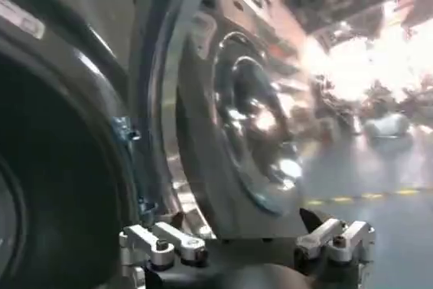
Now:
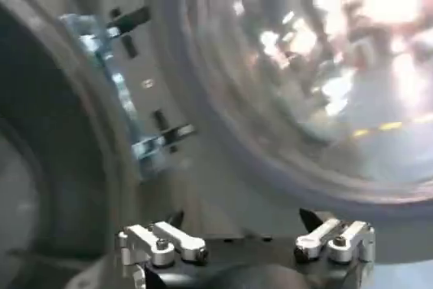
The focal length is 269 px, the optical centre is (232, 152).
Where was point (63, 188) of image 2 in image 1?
[45, 227]
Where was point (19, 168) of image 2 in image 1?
[7, 204]
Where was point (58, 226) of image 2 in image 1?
[30, 264]
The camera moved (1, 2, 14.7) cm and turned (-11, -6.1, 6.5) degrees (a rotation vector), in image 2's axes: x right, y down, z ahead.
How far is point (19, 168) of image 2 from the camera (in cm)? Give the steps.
In image 1: (7, 204)
Lens distortion: small
Without the rotation = (7, 204) rotated by (11, 6.1, -6.5) degrees = (60, 171)
Parallax in x = 60 - 19 = 41 px
Pixels from centre = 60 - 232 = -172 px
Depth = (focal length * move right - pixels from centre * move ahead) / parallax = (269 * 1 - (-172) * 14.7) / 41 = (269 - (-2528.4)) / 41 = 2797.4 / 41 = 68.2 cm
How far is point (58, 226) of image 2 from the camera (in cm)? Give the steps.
In image 1: (30, 264)
Lens distortion: small
Without the rotation = (30, 264) rotated by (11, 6.1, -6.5) degrees = (91, 220)
Parallax in x = 91 - 58 = 33 px
Pixels from centre = 91 - 232 = -141 px
Depth = (focal length * move right - pixels from centre * move ahead) / parallax = (269 * 1 - (-141) * 14.7) / 33 = (269 - (-2072.7)) / 33 = 2341.7 / 33 = 71.0 cm
